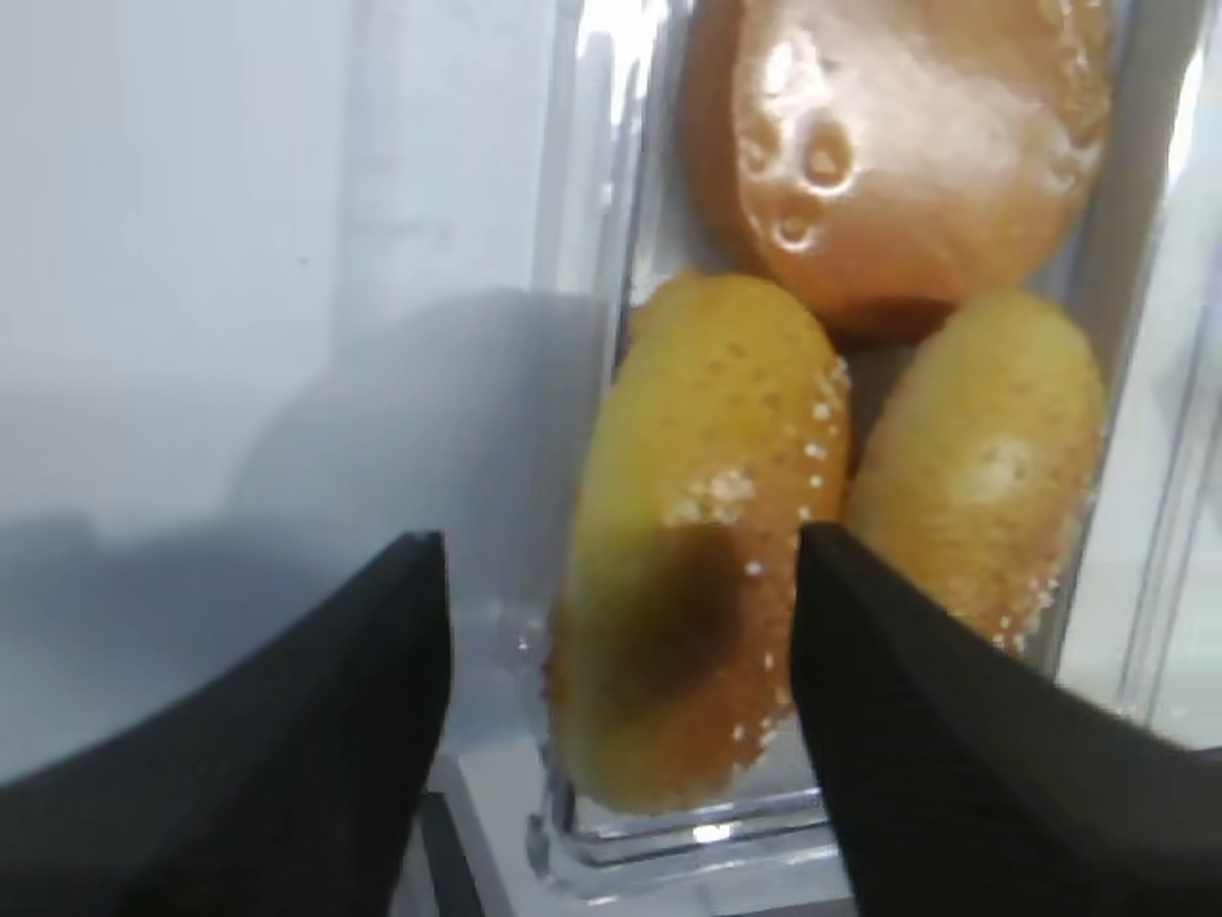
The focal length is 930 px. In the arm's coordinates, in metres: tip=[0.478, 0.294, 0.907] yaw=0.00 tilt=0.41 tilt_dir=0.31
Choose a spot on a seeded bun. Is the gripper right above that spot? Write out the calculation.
Seeded bun: pixel (718, 447)
Spot straight below the gripper: (612, 621)
Gap right in the picture ≈ 0.016 m
Gap up in the picture ≈ 0.022 m
Picture right, in the arm's axes = (cos(yaw), sin(yaw)) = (cos(0.00), sin(0.00)) = (1.000, 0.000)
Picture up, in the arm's axes = (-sin(yaw), cos(yaw)) = (0.000, 1.000)
Move = gap right * picture right + gap up * picture up = 0.016 * (1.000, 0.000) + 0.022 * (0.000, 1.000) = (0.016, 0.022) m
Target = tip + move = (0.478, 0.294) + (0.016, 0.022) = (0.494, 0.316) m
Distance to move = sqrt(0.016^2 + 0.022^2) = 0.027 m
Lined up (within 0.02 m)? 0.027 >= 0.02, so no
